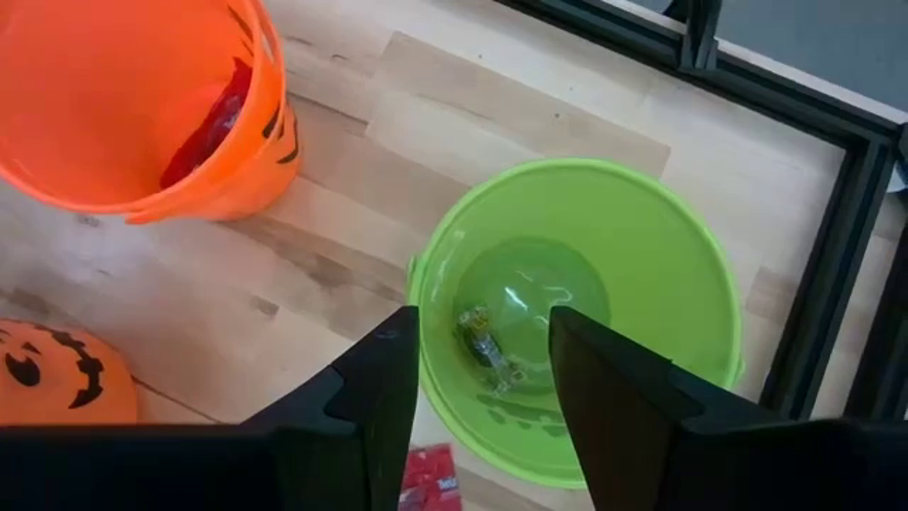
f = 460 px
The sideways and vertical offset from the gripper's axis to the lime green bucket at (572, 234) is 2.4 inches right and 1.2 inches down.
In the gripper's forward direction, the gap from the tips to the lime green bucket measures 6.7 inches.
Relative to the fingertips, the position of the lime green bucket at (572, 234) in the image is higher.
